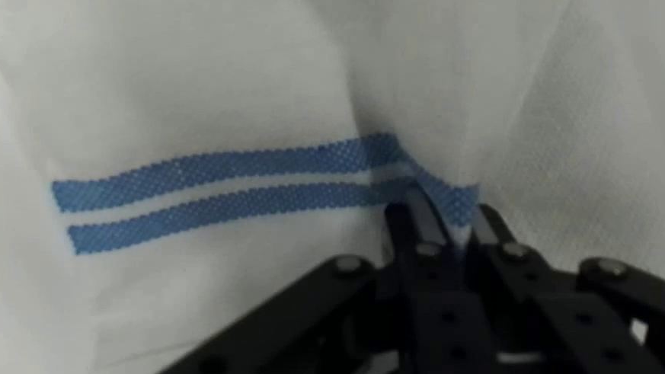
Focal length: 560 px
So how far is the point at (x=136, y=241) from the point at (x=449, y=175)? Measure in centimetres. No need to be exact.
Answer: 10 centimetres
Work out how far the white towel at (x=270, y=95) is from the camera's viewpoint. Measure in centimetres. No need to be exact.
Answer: Approximately 16 centimetres.
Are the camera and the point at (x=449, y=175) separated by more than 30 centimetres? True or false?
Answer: false
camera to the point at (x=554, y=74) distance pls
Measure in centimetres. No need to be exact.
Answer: Maybe 16 centimetres.
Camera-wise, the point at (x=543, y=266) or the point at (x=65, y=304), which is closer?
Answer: It's the point at (x=543, y=266).
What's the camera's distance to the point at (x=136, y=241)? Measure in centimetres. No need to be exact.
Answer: Depth: 18 centimetres.
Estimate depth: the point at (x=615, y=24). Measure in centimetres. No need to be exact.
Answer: It's about 16 centimetres away.
